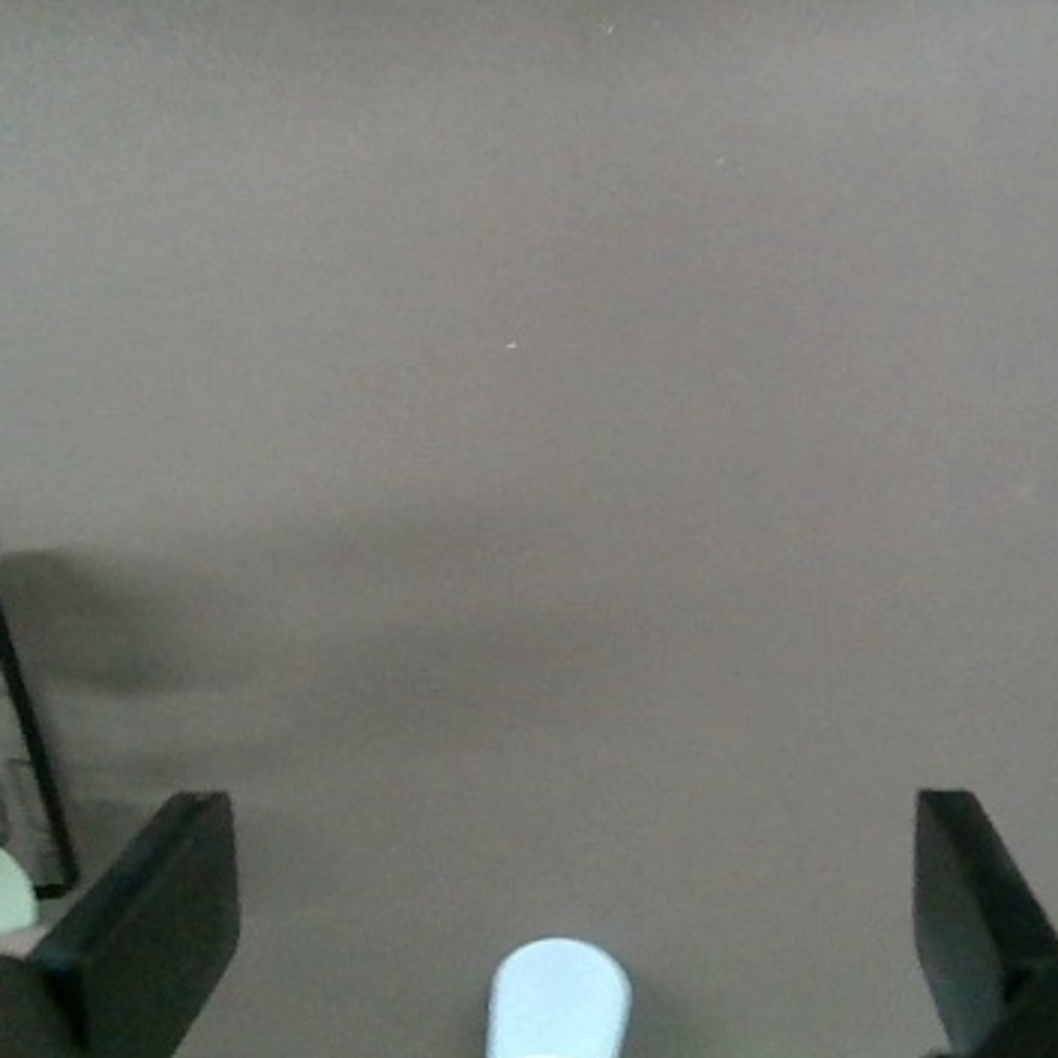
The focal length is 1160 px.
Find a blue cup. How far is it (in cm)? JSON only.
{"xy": [552, 1038], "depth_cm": 58.7}
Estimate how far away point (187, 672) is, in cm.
62.6
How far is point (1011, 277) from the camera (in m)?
0.567
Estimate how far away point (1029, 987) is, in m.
0.108
